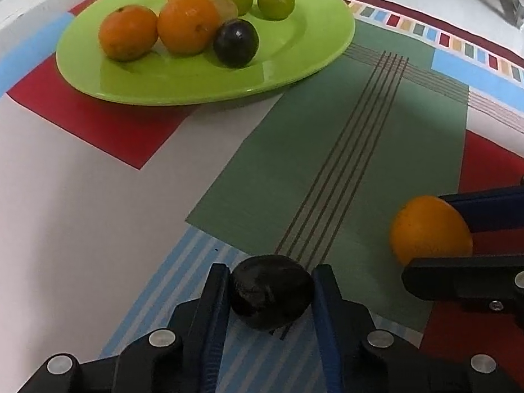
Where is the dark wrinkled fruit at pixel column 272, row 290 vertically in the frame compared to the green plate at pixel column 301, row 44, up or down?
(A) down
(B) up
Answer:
(A)
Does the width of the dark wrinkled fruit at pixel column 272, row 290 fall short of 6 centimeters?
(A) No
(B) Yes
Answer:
(B)
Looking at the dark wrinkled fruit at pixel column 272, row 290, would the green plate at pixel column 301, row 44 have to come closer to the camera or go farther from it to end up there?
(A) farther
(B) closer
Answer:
(B)
